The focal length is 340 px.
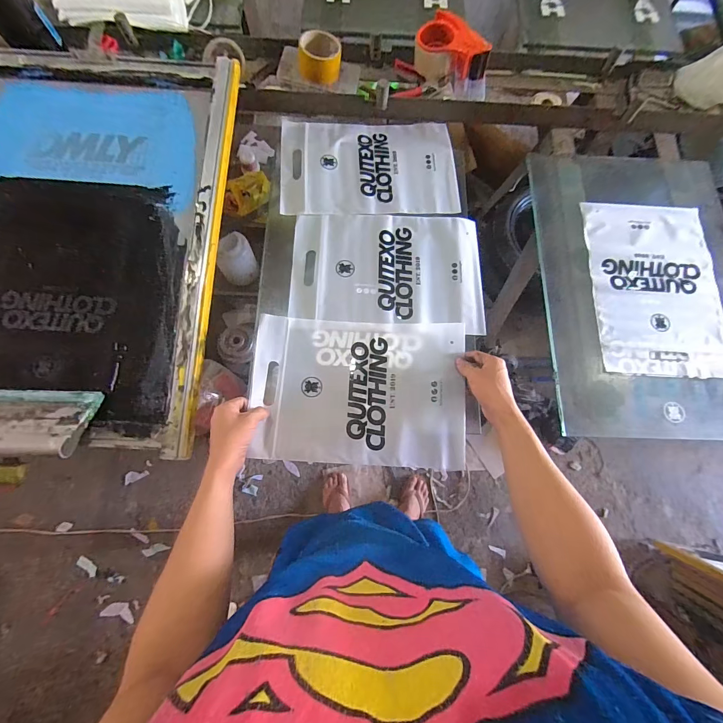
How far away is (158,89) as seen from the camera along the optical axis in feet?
2.233

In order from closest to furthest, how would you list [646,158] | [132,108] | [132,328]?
[132,328]
[132,108]
[646,158]

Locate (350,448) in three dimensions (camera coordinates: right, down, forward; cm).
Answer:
(-1.8, 14.7, 57.9)

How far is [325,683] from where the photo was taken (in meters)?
0.217

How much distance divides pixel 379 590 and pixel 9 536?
1646mm

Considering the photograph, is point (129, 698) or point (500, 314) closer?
point (129, 698)

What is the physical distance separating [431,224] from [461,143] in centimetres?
107.8

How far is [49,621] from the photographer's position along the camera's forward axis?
3.929ft

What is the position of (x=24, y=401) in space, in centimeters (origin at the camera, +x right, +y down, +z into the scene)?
(-54.2, 6.5, 55.4)

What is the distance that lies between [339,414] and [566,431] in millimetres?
394

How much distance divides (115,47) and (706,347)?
53.01 inches

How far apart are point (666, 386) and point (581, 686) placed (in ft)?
2.012

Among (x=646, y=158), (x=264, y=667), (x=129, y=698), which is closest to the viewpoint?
(x=264, y=667)

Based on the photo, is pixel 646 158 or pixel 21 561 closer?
pixel 646 158

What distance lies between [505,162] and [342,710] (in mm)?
1658

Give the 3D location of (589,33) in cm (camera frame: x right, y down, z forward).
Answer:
(55.0, -79.2, 83.1)

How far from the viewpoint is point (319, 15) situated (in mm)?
859

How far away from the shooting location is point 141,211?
636mm

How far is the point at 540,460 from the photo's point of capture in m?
0.449

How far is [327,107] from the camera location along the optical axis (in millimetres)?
770

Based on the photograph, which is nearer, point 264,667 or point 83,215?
point 264,667

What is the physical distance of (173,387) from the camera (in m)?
0.567

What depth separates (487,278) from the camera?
1354mm
